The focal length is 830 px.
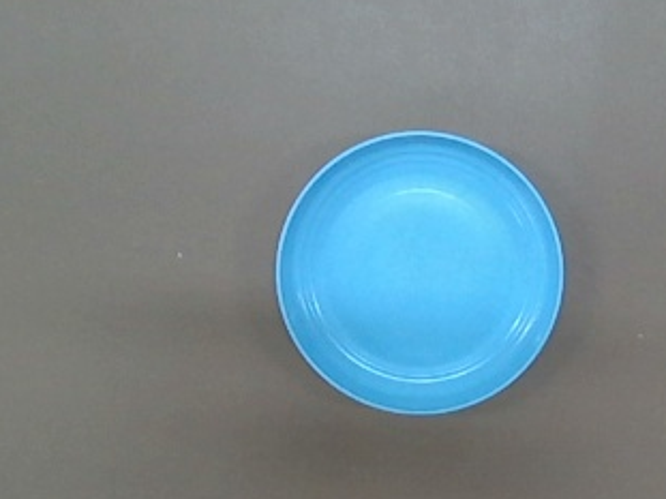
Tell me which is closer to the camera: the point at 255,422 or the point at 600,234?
the point at 600,234

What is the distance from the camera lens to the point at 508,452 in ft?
1.973

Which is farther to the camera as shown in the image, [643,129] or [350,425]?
[350,425]

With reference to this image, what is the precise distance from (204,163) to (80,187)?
90 mm

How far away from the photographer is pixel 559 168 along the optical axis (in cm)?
57.1

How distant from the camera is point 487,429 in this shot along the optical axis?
23.66 inches

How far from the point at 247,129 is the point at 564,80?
0.723 feet

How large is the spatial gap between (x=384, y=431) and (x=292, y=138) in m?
0.222

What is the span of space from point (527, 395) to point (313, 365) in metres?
0.159

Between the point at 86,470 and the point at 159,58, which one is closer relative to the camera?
the point at 159,58

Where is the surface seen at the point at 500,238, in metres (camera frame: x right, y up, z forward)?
(0.117, 0.007, 0.573)

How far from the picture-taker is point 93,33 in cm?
59.4

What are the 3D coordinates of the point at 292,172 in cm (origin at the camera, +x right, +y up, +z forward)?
(-2.7, 5.3, 59.2)

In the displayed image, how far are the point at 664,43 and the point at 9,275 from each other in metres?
0.488

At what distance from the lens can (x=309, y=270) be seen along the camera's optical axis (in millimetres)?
585

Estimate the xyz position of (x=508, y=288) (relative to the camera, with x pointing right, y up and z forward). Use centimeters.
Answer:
(12.4, -2.7, 57.6)

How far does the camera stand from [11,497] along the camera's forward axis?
25.49 inches

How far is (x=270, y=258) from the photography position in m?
0.601

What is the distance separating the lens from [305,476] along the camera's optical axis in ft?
2.036

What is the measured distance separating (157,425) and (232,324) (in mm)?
97

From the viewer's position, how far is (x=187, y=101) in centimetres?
59.3
